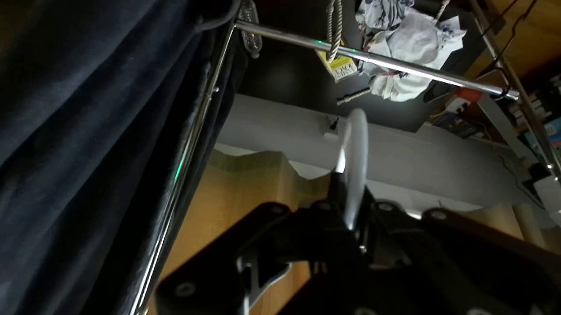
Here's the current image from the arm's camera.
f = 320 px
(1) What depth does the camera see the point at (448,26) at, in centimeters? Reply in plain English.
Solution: The point at (448,26) has a depth from the camera of 105 centimeters.
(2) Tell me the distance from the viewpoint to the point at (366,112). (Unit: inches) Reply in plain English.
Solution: The distance from the camera to the point at (366,112) is 55 inches.
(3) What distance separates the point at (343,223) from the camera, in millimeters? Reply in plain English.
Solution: The distance between the lens and the point at (343,223) is 112 millimeters.
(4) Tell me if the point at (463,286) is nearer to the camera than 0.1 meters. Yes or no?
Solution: yes
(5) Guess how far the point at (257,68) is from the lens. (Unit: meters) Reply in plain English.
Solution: The point at (257,68) is at a depth of 1.25 meters.
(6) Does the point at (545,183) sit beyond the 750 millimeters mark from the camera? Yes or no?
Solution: yes
